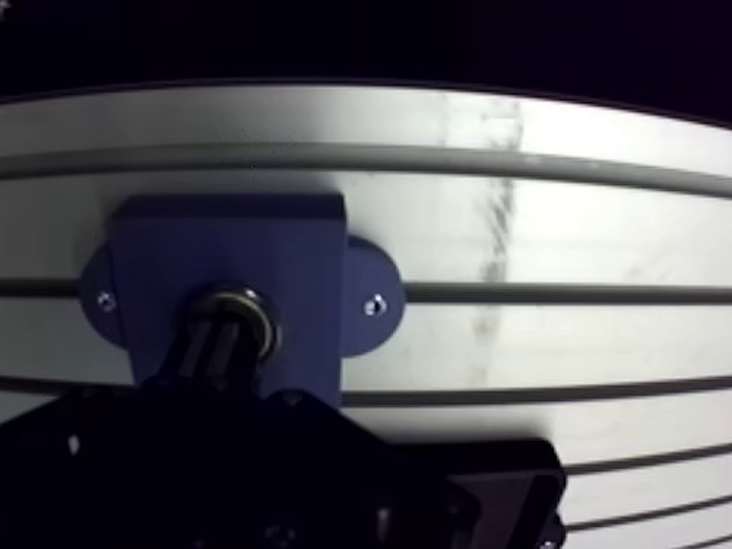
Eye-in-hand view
- distance the spot at (x=282, y=250) and the spot at (x=658, y=418)
Answer in m.
- about 0.205 m
- distance camera the spot at (x=658, y=418)
Answer in m.
- about 0.247 m
- Depth of the spot at (x=5, y=177) from the viewer (m)?
- about 0.175 m
- Report the point-to-point distance between the spot at (x=5, y=177) and the spot at (x=465, y=229). Answer in m.
- about 0.172 m
- Find the distance between the spot at (x=507, y=117) and the spot at (x=40, y=199). Answer in m.
- about 0.168 m
- Is the spot at (x=257, y=83) or is the spot at (x=465, y=229) the farther one from the camera?
- the spot at (x=465, y=229)
